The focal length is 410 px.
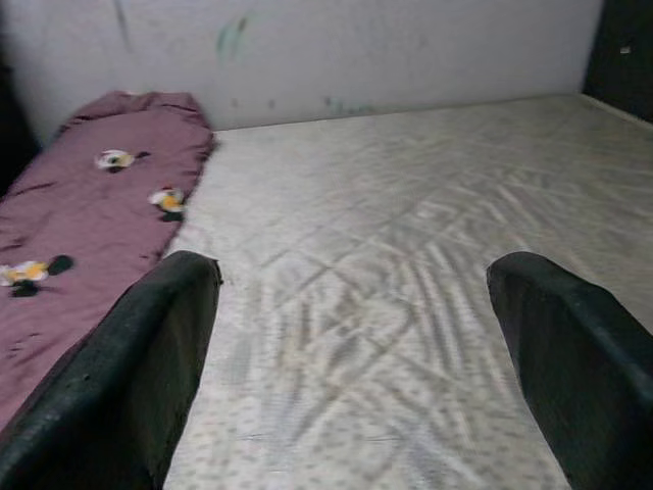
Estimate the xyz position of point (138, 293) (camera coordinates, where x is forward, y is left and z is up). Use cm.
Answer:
(7.4, 3.3, -0.9)

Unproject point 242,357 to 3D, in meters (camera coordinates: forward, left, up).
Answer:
(0.602, 0.118, -0.166)

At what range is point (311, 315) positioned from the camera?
656 mm

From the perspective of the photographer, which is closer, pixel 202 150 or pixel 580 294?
pixel 580 294

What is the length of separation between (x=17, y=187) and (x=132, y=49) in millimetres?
526

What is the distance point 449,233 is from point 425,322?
24.3 centimetres

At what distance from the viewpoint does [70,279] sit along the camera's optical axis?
0.76m

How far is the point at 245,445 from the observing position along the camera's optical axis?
1.621ft

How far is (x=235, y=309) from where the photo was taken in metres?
0.68

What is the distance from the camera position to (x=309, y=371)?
572mm

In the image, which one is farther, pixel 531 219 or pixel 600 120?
pixel 600 120

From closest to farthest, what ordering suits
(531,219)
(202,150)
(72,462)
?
(72,462) < (531,219) < (202,150)

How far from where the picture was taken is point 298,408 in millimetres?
527

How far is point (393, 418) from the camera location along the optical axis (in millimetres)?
503

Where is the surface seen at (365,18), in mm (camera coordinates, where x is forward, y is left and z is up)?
(1255, -124, 672)

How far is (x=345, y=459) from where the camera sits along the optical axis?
18.45 inches

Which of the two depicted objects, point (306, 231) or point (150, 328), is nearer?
point (150, 328)

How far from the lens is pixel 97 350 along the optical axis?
0.203 ft

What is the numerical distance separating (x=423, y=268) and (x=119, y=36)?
1.15 m

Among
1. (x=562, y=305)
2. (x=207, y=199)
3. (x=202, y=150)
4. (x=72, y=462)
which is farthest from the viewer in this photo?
(x=202, y=150)

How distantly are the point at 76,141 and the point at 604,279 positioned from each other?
51.98 inches

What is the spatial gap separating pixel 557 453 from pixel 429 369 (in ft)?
1.65

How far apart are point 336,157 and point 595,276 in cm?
67.7
